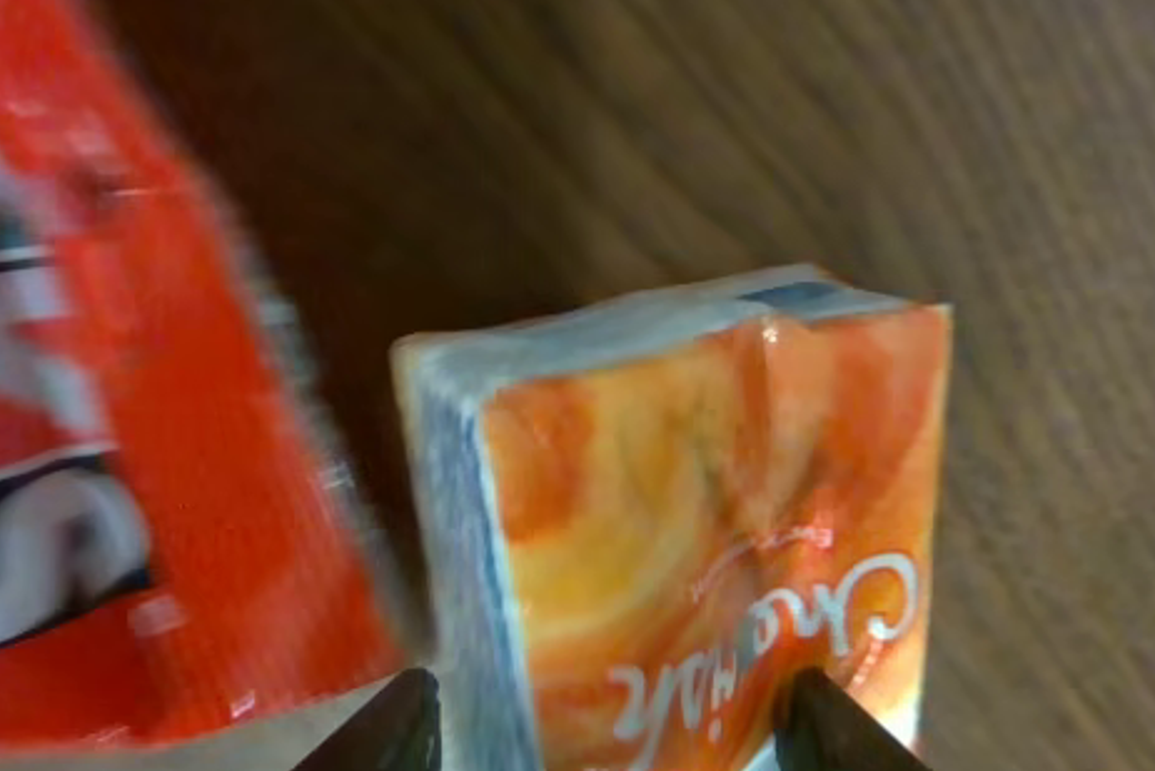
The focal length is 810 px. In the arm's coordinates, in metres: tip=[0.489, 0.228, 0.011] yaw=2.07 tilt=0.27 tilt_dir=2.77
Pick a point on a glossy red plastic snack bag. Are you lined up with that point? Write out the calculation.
Glossy red plastic snack bag: pixel (106, 585)
Where the gripper would land: (604, 713)
Offset right in the image ≈ -0.049 m
Offset up in the image ≈ 0.022 m
Image right, in the arm's axes = (cos(yaw), sin(yaw)) = (cos(2.07), sin(2.07)) = (-0.479, 0.878)
Image up, in the arm's axes = (-sin(yaw), cos(yaw)) = (-0.878, -0.479)
Move = offset right · image right + offset up · image up = -0.049 · (-0.479, 0.878) + 0.022 · (-0.878, -0.479) = (0.004, -0.054) m
Target = tip + move = (0.489, 0.228) + (0.004, -0.054) = (0.493, 0.174) m
Length of the move = √(0.004² + (-0.054)²) = 0.054 m
Lined up (within 0.02 m)? 0.054 ≥ 0.02, so no
